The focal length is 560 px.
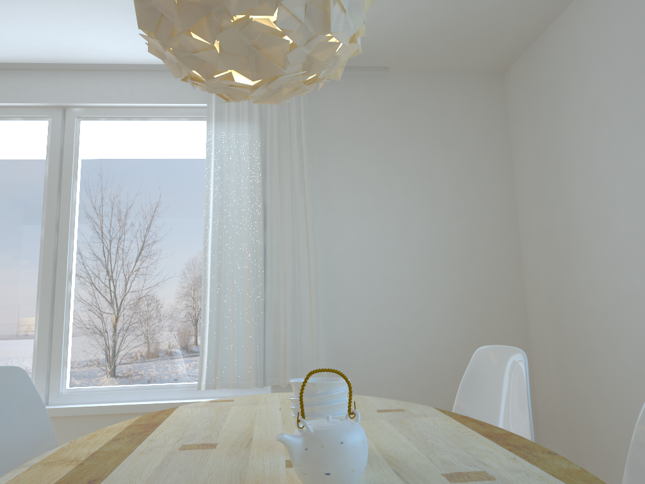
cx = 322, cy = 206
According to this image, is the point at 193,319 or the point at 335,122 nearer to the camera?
the point at 193,319

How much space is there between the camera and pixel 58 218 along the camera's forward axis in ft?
12.0

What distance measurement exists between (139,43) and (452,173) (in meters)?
2.20

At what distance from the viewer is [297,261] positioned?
11.7ft

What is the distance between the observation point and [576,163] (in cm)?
309

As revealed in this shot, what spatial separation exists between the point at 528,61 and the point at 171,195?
8.25ft

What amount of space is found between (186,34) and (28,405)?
149 cm

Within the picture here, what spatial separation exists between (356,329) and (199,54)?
2594 millimetres

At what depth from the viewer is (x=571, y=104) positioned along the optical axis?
10.3 feet

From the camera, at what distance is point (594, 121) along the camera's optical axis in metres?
2.91

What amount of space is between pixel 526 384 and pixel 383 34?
2220mm

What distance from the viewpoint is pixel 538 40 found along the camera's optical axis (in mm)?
3509

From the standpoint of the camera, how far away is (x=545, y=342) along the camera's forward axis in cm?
346

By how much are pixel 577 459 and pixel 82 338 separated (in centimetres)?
302

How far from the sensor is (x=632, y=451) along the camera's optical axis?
1.48 m

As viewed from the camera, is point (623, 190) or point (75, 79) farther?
point (75, 79)

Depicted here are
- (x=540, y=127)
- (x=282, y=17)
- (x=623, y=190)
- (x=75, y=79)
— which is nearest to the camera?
(x=282, y=17)

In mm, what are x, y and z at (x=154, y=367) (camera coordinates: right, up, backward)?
(-1064, -1016, -3521)

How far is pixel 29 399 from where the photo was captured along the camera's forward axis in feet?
6.49

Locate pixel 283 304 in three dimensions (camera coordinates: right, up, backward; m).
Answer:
(-0.24, -0.61, -3.50)

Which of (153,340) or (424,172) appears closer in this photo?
(153,340)

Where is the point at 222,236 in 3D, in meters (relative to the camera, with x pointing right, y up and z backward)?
(-0.63, -0.19, -3.54)

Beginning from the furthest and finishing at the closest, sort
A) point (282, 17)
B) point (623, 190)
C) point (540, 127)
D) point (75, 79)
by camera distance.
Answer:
1. point (75, 79)
2. point (540, 127)
3. point (623, 190)
4. point (282, 17)
